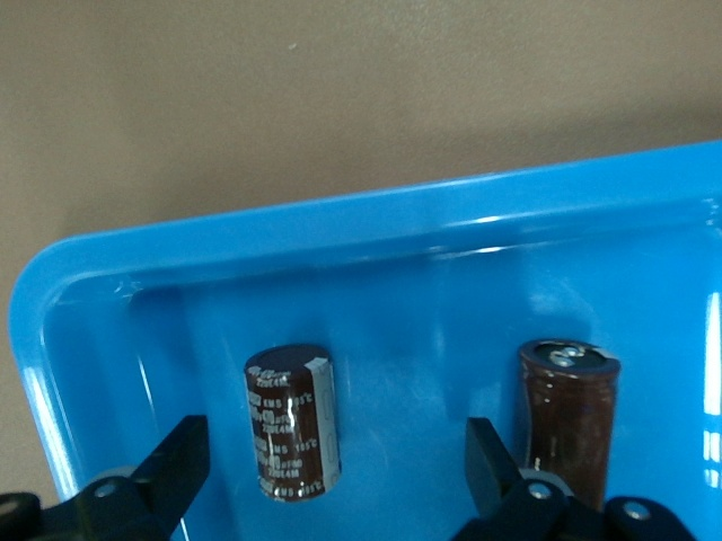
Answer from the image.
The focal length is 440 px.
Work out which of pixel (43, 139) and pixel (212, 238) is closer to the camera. pixel (212, 238)
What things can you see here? I can see two dark brown capacitors, a blue tray, a tan surface and black gripper fingers.
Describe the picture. A black gripper reaches over a blue plastic tray holding two dark brown cylindrical capacitors, with the tray resting on a tan surface.
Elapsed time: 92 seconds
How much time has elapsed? 92 seconds have elapsed.
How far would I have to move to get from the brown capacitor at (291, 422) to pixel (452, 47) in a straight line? 132 mm
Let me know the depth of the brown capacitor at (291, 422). 142 mm
